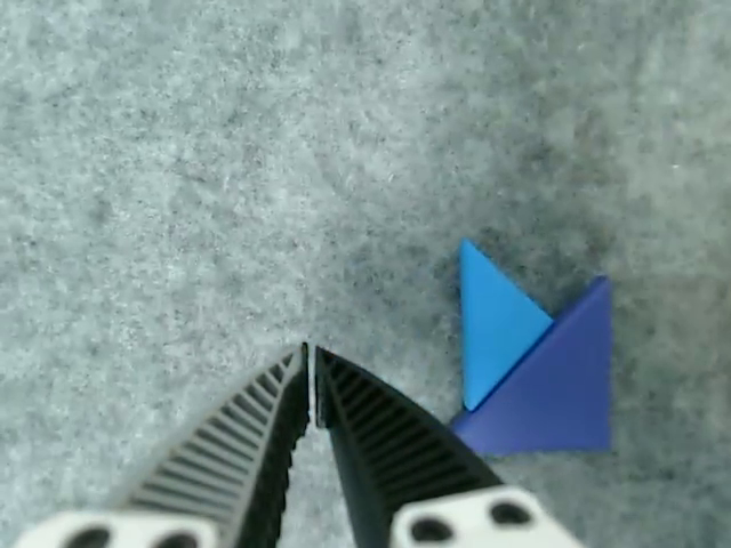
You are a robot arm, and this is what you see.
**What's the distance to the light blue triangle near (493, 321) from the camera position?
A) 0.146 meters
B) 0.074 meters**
A)

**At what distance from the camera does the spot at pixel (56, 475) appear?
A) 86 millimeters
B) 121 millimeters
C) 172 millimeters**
C)

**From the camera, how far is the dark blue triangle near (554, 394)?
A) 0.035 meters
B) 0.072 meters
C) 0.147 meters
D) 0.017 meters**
C)

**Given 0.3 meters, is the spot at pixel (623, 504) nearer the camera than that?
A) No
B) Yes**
B)

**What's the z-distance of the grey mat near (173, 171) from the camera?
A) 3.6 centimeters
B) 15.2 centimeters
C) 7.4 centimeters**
B)

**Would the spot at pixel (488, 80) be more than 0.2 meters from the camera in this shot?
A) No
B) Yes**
A)

